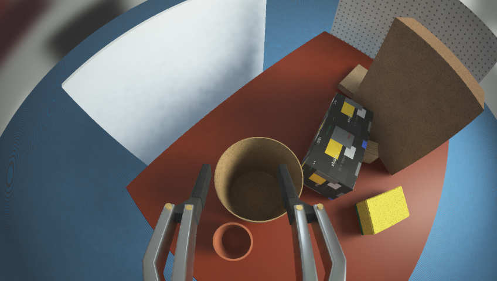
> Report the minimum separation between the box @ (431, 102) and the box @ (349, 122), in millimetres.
12 millimetres
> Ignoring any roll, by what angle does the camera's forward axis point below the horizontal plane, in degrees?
63 deg
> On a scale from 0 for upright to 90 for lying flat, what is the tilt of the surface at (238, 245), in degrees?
90 deg
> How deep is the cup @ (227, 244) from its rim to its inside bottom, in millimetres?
44 millimetres
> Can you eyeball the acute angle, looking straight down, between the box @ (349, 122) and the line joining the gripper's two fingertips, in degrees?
58 deg
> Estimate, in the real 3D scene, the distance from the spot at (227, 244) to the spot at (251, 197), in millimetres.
85 millimetres
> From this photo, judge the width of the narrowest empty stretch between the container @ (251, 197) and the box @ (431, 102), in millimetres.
207 millimetres
